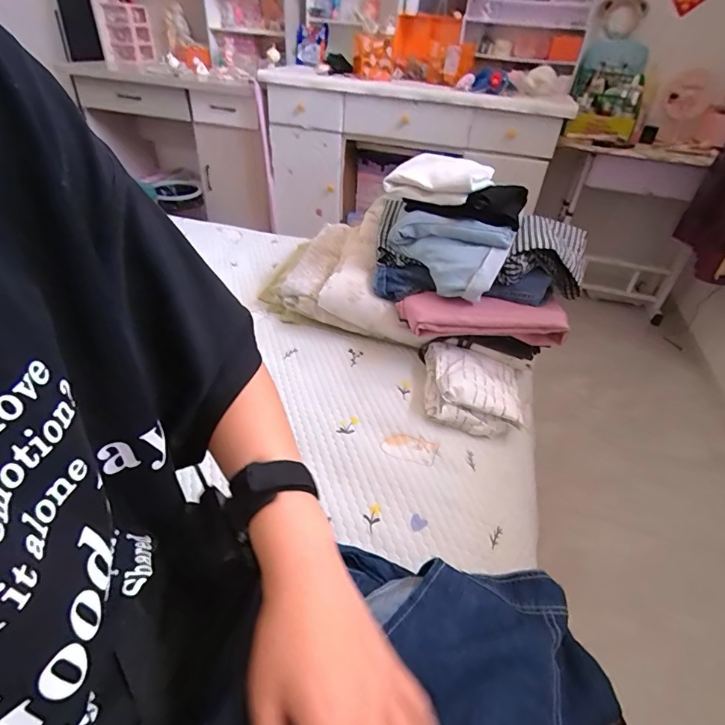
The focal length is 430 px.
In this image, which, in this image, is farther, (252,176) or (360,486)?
(252,176)

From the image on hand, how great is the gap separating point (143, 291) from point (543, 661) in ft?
1.290

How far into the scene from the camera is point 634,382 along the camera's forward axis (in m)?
1.509

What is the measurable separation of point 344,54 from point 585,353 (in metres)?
1.527

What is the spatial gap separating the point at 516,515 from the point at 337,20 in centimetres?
198.5

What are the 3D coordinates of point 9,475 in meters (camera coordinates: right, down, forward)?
(-0.160, 0.051, 0.195)

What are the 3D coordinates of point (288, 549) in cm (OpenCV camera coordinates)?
(-5.0, 12.5, 28.8)

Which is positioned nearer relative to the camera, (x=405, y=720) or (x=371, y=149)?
(x=405, y=720)

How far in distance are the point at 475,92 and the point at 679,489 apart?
1410 millimetres

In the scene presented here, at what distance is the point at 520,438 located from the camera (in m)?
0.706

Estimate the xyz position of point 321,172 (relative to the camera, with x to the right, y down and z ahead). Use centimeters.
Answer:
(-16.3, -76.1, 172.7)

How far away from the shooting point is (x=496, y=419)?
2.173 ft

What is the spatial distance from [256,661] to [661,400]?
1541 mm

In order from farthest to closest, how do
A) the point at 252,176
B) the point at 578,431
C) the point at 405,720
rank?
the point at 252,176
the point at 578,431
the point at 405,720

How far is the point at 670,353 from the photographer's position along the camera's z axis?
1660 mm

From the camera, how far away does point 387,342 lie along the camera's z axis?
0.825m

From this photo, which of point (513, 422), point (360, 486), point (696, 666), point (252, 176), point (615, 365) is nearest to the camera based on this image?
point (360, 486)

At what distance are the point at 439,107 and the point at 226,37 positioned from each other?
1.011 metres

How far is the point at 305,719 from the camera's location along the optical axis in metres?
0.238

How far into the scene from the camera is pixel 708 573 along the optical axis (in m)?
1.020

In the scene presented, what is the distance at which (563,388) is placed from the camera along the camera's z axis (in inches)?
55.50

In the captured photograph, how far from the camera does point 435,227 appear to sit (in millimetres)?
703

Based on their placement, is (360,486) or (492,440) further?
(492,440)
